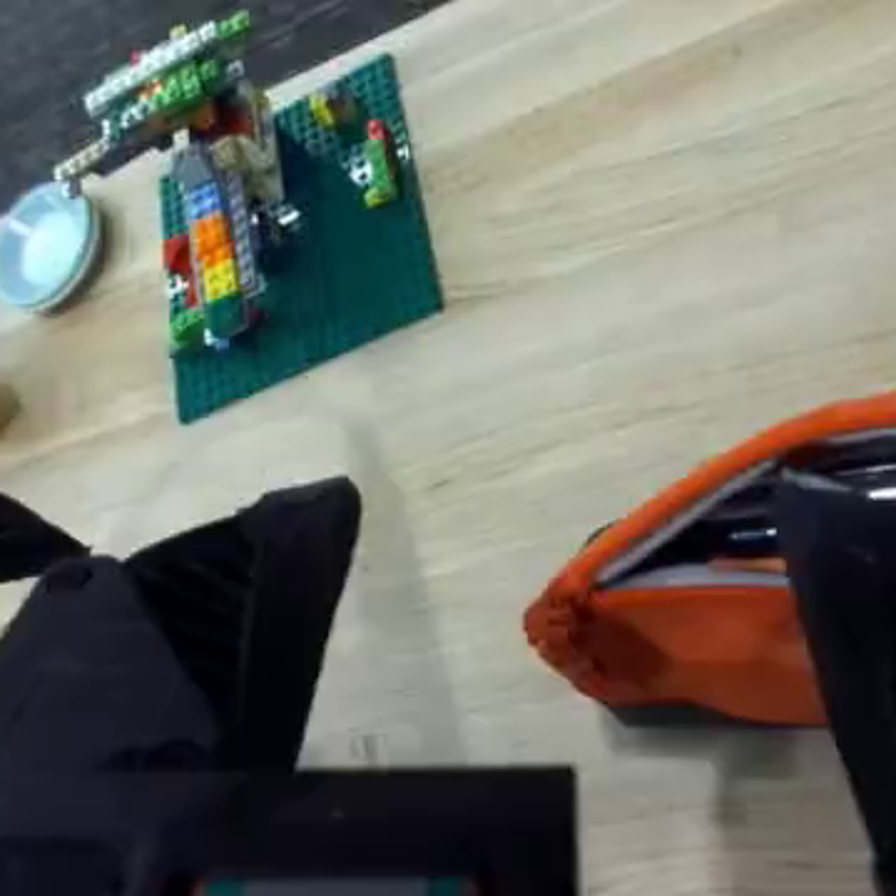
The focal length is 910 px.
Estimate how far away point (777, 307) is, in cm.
36.8
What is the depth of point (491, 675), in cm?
37.5
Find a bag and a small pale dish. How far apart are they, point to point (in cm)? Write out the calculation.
Bag: pixel (710, 653), depth ~ 26.7 cm
Small pale dish: pixel (46, 250), depth ~ 54.9 cm
Gap across the image ~ 39.5 cm
Depth gap = 54.9 - 26.7 = 28.2 cm
Straight-line distance = sqrt(gap across the image**2 + depth gap**2) = sqrt(39.5**2 + 28.2**2) = 48.5 cm
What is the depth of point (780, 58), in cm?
39.7
